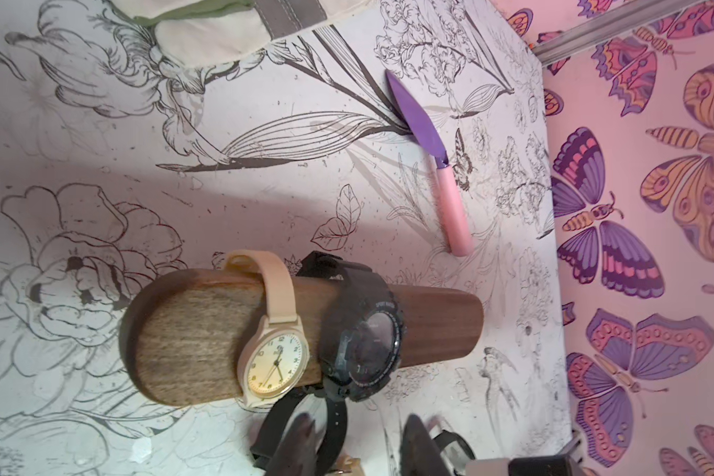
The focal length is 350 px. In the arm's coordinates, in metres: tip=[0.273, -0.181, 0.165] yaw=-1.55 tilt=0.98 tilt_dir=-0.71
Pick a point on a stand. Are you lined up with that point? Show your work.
Stand: at (191, 341)
Where the gripper would land if it went straight down: (241, 392)
Gap right in the image ≈ -0.021 m
Gap up in the image ≈ 0.019 m
Image right, in the arm's axes = (cos(yaw), sin(yaw)) = (cos(-1.55), sin(-1.55)) = (0.021, -1.000)
Image up, in the arm's axes = (-sin(yaw), cos(yaw)) = (1.000, 0.021)
Move = gap right * image right + gap up * image up = -0.021 * (0.021, -1.000) + 0.019 * (1.000, 0.021) = (0.019, 0.021) m
New position = tip + move = (0.273, -0.181) + (0.019, 0.021) = (0.292, -0.160) m
Distance to move = sqrt(0.019^2 + 0.021^2) = 0.028 m
Lined up (within 0.02 m)? 0.028 >= 0.02, so no
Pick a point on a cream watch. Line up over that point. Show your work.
Cream watch: at (275, 363)
Where the gripper would land if it went straight down: (241, 392)
Gap right in the image ≈ 0.013 m
Gap up in the image ≈ 0.010 m
Image right, in the arm's axes = (cos(yaw), sin(yaw)) = (cos(-1.55), sin(-1.55)) = (0.021, -1.000)
Image up, in the arm's axes = (-sin(yaw), cos(yaw)) = (1.000, 0.021)
Move = gap right * image right + gap up * image up = 0.013 * (0.021, -1.000) + 0.010 * (1.000, 0.021) = (0.010, -0.013) m
New position = tip + move = (0.273, -0.181) + (0.010, -0.013) = (0.283, -0.194) m
Distance to move = sqrt(0.010^2 + (-0.013)^2) = 0.016 m
Already lined up (within 0.02 m)? 0.016 < 0.02, so yes
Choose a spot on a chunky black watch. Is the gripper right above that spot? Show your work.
Chunky black watch: at (365, 352)
Where the gripper would land if it went straight down: (241, 392)
Gap right in the image ≈ 0.059 m
Gap up in the image ≈ 0.011 m
Image right, in the arm's axes = (cos(yaw), sin(yaw)) = (cos(-1.55), sin(-1.55)) = (0.021, -1.000)
Image up, in the arm's axes = (-sin(yaw), cos(yaw)) = (1.000, 0.021)
Move = gap right * image right + gap up * image up = 0.059 * (0.021, -1.000) + 0.011 * (1.000, 0.021) = (0.012, -0.059) m
New position = tip + move = (0.273, -0.181) + (0.012, -0.059) = (0.285, -0.240) m
Distance to move = sqrt(0.012^2 + (-0.059)^2) = 0.060 m
Lined up (within 0.02 m)? 0.060 >= 0.02, so no
